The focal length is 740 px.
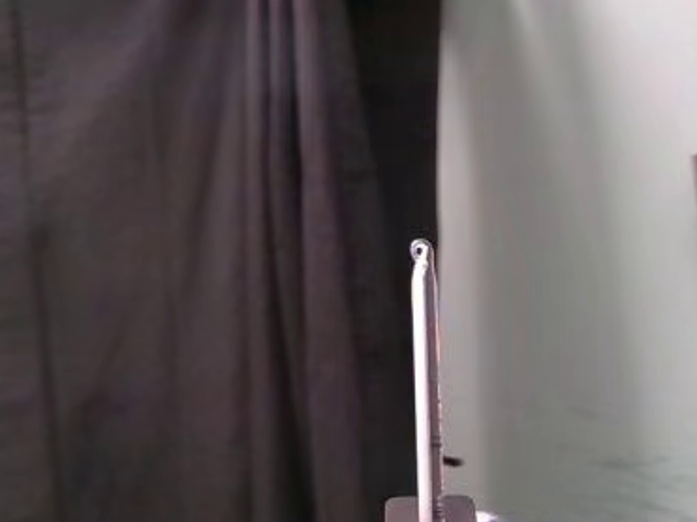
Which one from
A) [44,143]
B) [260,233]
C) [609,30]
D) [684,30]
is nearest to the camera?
[684,30]

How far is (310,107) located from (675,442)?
0.609 metres

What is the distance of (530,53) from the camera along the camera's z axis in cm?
108.8

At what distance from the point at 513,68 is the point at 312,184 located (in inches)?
16.04

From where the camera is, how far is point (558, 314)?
1.056 meters

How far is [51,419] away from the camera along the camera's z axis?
1.132 meters

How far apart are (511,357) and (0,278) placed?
2.620 ft

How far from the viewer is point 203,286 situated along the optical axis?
45.89 inches

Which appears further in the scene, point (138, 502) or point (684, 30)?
point (138, 502)

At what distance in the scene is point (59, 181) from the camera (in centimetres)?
116.2

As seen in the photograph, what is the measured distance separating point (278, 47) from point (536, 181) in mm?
421

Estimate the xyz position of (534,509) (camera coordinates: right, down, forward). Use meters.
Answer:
(0.290, 0.388, 1.140)

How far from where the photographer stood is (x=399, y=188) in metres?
1.196

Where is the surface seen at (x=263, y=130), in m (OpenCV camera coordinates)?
(-0.121, -0.190, 1.081)

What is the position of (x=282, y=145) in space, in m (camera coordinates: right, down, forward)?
(-0.089, -0.159, 1.022)

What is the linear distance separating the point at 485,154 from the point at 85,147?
0.641m

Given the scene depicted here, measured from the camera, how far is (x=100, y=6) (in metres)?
1.205

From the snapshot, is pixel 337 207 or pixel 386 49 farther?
pixel 386 49

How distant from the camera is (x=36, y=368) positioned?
1.136 meters

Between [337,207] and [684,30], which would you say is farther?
[337,207]

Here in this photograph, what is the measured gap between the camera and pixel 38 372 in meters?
1.136

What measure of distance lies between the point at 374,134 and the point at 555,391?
1.606 ft

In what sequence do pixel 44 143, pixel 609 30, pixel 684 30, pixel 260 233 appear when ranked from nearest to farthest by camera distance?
pixel 684 30
pixel 609 30
pixel 260 233
pixel 44 143
